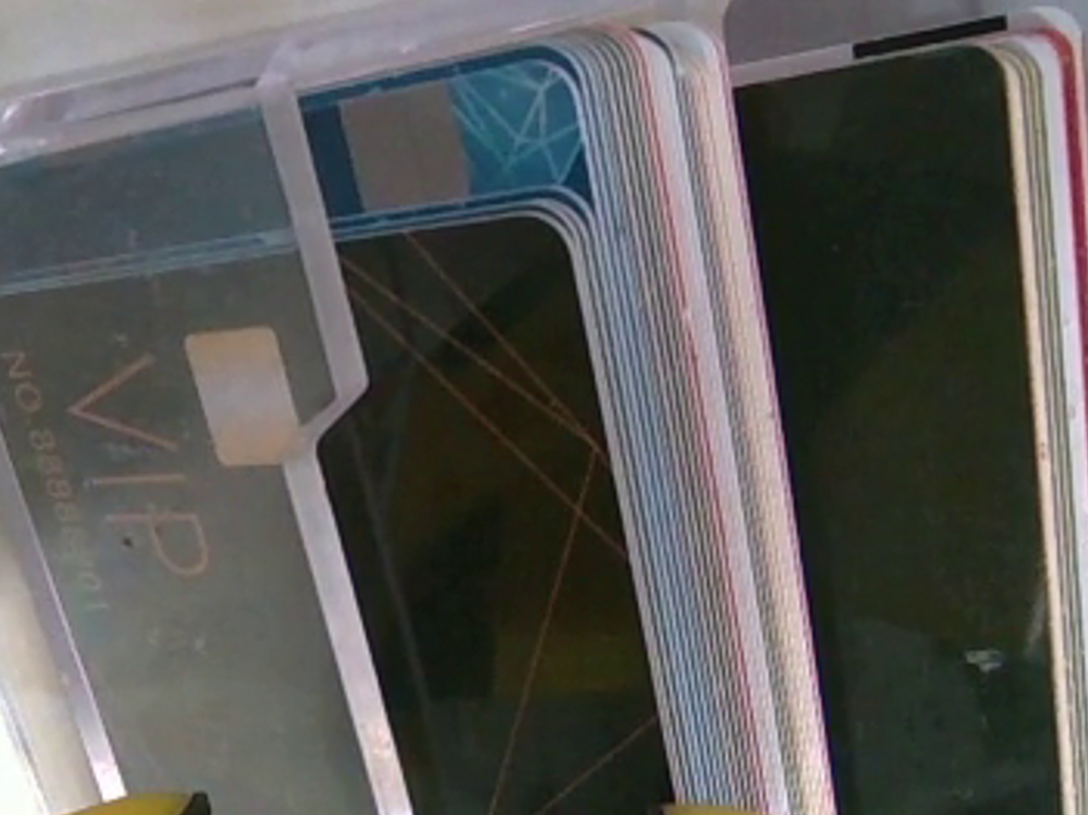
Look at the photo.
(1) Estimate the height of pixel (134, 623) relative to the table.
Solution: 1.6 cm
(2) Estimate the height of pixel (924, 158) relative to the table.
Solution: 6.3 cm
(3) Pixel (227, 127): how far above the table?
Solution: 3.7 cm
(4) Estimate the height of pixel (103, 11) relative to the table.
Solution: 0.0 cm
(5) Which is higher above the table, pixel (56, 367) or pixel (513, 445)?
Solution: pixel (513, 445)
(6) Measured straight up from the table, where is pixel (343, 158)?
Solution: 4.3 cm
